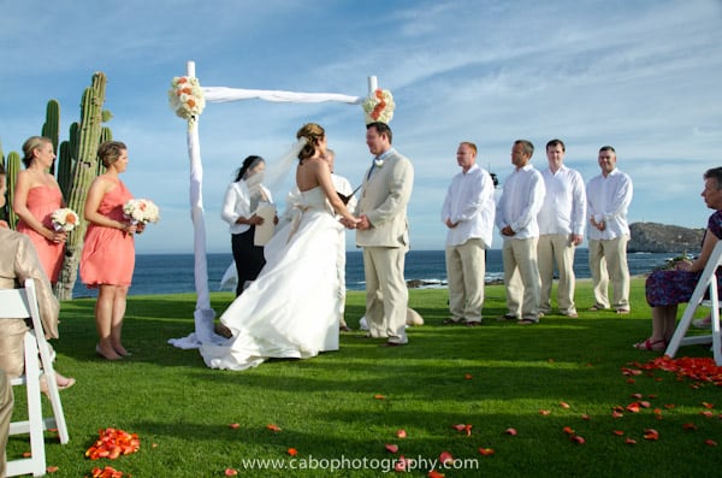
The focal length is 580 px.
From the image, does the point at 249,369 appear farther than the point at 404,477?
Yes

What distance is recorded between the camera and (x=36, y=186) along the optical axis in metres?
5.78

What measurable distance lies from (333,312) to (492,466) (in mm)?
3172

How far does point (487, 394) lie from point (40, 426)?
2.85 meters

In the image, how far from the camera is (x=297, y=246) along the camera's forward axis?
5.82 metres

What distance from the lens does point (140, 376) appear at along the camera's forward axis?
16.7 feet

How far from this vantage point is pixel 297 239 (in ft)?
19.2

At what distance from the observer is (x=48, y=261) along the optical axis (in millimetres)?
5863

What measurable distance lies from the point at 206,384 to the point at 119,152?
2654 millimetres

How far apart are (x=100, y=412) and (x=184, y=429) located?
32.3 inches

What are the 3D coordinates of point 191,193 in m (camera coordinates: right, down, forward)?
(-2.08, -0.56, 7.18)

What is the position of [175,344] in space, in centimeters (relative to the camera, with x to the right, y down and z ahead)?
(-210, 119, 657)

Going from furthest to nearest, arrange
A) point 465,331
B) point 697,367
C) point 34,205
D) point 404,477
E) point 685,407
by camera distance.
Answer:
point 465,331 → point 34,205 → point 697,367 → point 685,407 → point 404,477

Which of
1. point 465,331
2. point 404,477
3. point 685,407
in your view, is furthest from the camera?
point 465,331

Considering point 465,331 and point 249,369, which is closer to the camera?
point 249,369

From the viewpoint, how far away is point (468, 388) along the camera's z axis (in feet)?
14.3

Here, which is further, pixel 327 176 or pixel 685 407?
pixel 327 176

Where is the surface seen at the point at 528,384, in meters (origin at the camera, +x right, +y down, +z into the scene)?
(1.27, 1.10, 4.41)

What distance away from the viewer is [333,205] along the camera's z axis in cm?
601

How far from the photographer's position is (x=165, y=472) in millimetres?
2965

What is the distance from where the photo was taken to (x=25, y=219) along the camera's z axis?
5.68 m

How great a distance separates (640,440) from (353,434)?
5.30 feet

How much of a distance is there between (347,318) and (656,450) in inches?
227
